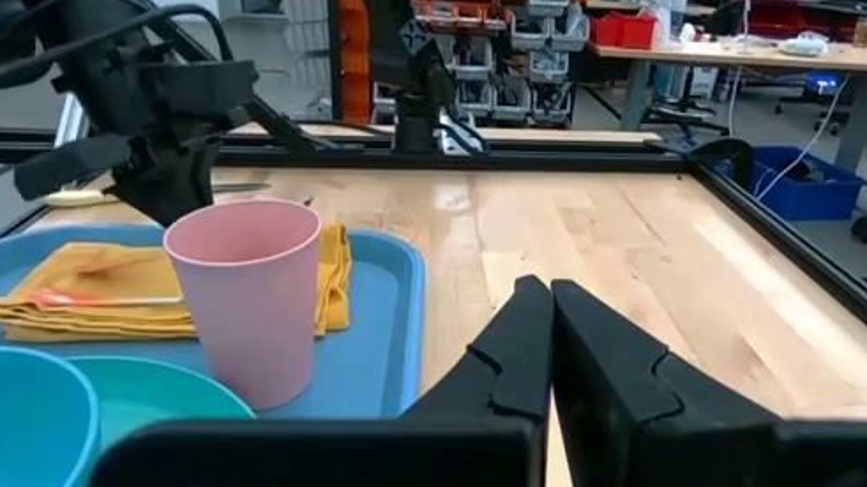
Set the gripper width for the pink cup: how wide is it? 0.066 meters.
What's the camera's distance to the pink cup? 0.285 meters.
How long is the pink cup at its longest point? 0.118 meters.
